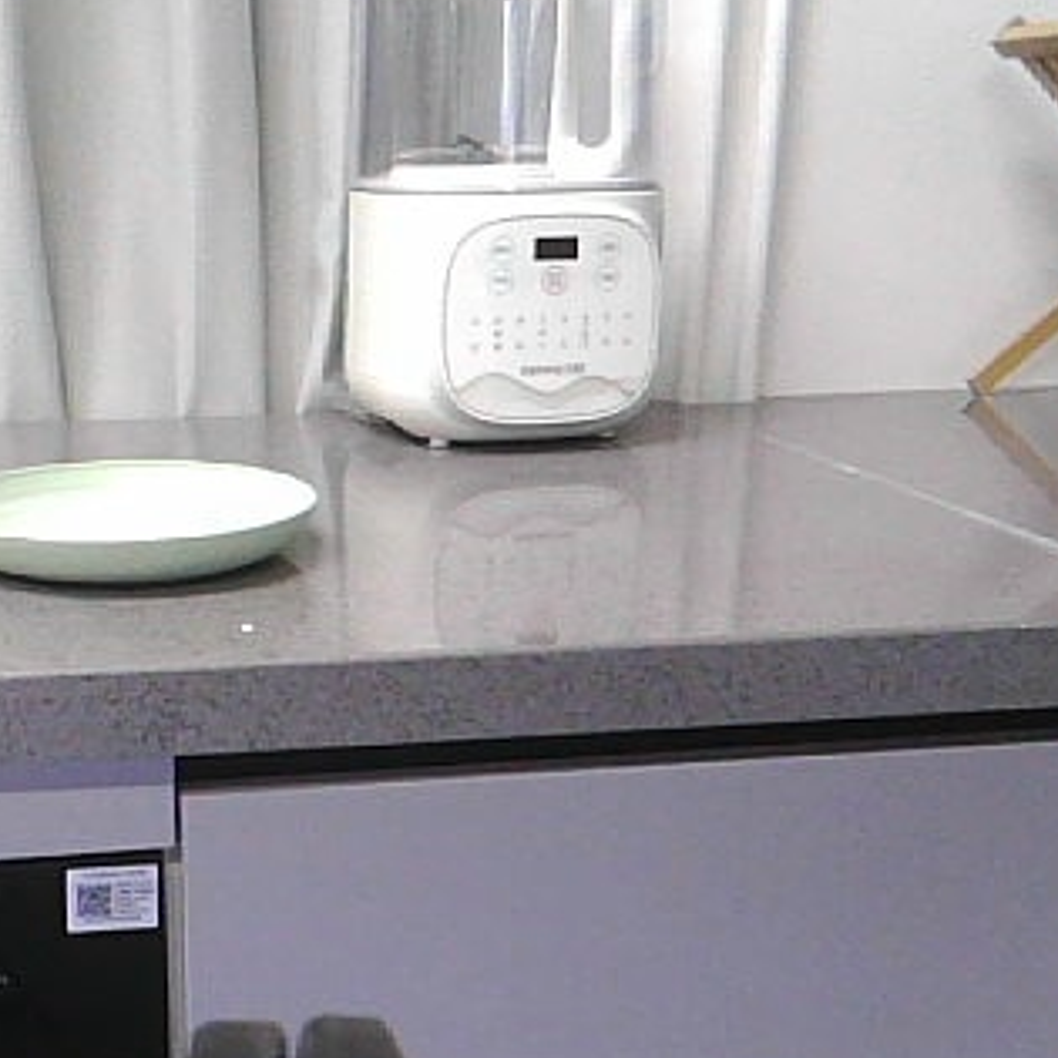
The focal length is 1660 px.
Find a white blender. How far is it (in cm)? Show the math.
Pixel: (508, 199)
Opposite edges: (350, 208), (659, 208)
Size in the image = 659 - 350 = 309 px
Physical size ~ 20.5 cm
Depth = focal length * physical size / size in the image = 1660 * 20.5 / 309 = 110.1 cm
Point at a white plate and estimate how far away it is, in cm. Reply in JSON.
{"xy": [156, 502], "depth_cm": 90.7}
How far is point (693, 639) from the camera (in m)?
0.704
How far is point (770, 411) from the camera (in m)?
1.275
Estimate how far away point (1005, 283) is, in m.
1.349
